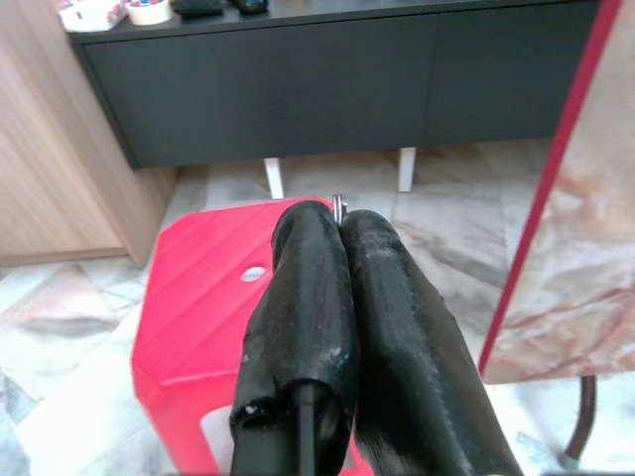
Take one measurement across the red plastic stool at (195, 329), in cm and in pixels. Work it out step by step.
Actual span ~ 30.1 cm
Endpoints: (162, 438), (233, 208)
Span in the image = sqrt((233 - 162)**2 + (438 - 208)**2) = 241 px
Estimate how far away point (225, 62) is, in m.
0.900
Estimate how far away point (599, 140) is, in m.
0.316
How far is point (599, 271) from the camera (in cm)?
42.1
